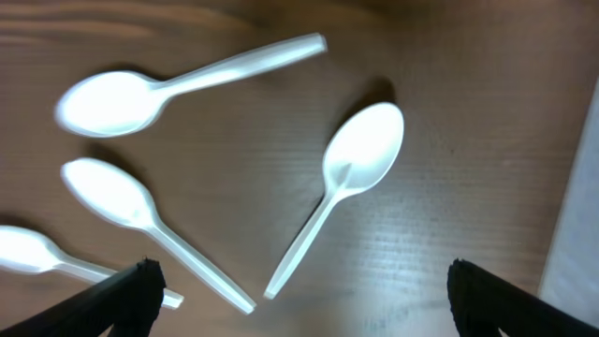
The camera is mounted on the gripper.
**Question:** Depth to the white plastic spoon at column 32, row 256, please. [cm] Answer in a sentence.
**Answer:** It's 24.8 centimeters away.

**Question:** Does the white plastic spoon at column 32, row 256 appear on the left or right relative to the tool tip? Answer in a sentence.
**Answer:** I'd say left.

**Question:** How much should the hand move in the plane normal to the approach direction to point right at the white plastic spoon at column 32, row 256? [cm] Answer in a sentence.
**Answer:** Move the gripper 22.1 centimeters to the left and 10.1 centimeters down.

